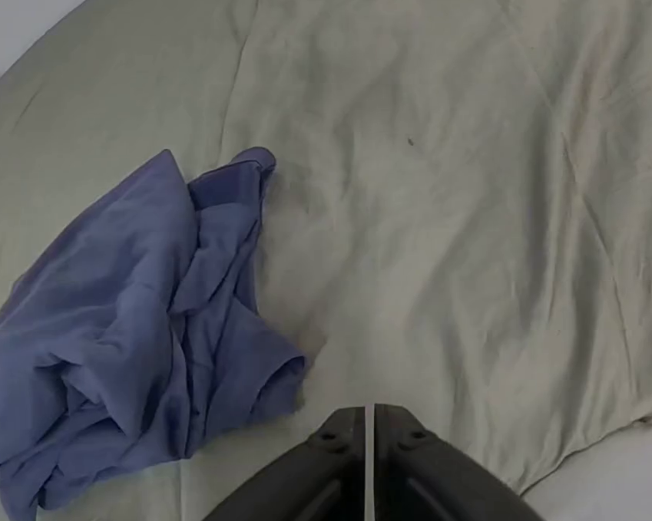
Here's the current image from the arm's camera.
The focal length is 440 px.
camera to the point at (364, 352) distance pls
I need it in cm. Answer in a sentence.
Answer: It's roughly 20 centimeters from the lens.
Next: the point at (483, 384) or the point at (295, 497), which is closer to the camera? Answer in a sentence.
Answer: The point at (295, 497) is closest.
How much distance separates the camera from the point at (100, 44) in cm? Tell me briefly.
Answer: About 58 centimeters from the camera.
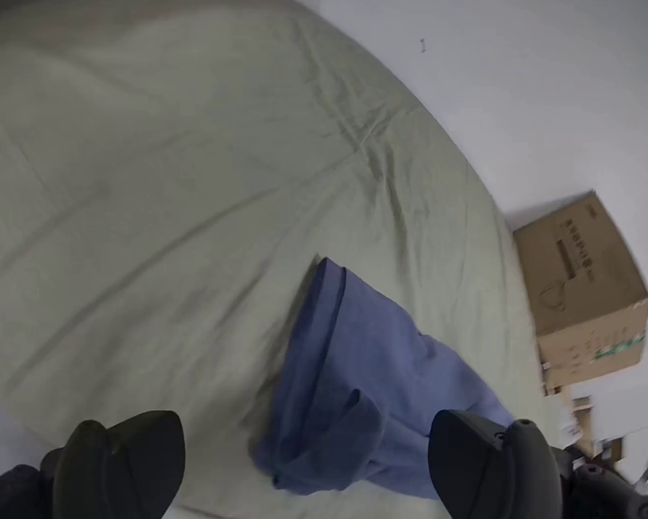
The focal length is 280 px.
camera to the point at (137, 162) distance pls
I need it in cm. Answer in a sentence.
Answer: It's roughly 15 centimeters from the lens.
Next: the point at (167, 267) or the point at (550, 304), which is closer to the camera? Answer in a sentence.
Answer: The point at (167, 267) is closest.
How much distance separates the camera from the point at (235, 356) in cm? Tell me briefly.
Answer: About 14 centimeters from the camera.
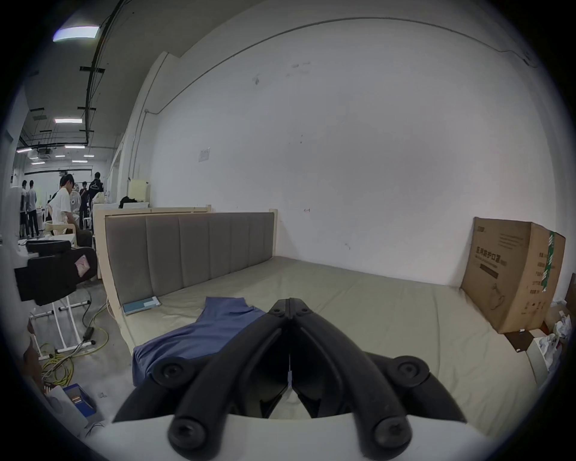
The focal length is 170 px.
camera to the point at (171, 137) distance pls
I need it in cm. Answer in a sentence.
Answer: It's roughly 231 centimeters from the lens.
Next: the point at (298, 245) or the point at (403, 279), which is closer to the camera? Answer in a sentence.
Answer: The point at (403, 279) is closest.
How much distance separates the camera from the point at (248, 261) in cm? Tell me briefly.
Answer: About 109 centimeters from the camera.
